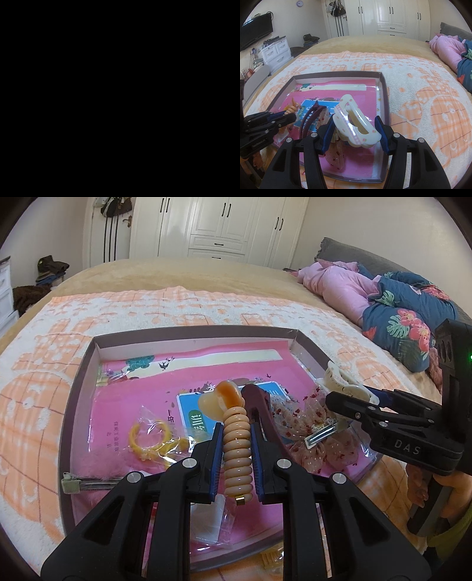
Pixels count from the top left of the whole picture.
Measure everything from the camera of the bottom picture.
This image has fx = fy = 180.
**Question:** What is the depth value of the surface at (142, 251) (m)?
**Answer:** ~1.63 metres.

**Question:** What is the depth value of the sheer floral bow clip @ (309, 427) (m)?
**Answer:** ~0.15 metres.

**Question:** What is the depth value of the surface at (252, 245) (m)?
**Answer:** ~2.01 metres.

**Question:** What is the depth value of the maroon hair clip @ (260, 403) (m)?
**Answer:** ~0.16 metres.

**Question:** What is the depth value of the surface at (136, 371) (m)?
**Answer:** ~0.19 metres.

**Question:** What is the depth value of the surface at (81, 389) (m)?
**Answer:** ~0.12 metres.

